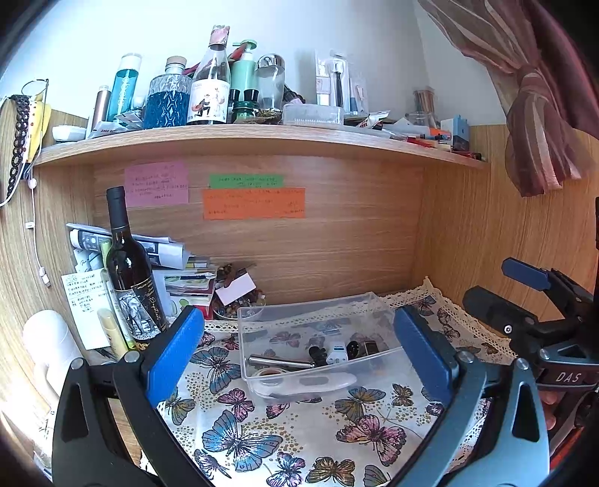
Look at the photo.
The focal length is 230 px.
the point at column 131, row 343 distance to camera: 11.6 in
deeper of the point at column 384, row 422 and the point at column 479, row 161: The point at column 479, row 161
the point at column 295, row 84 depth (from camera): 16.2 in
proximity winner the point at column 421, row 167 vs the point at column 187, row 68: The point at column 187, row 68
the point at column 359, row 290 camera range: 22.6 in
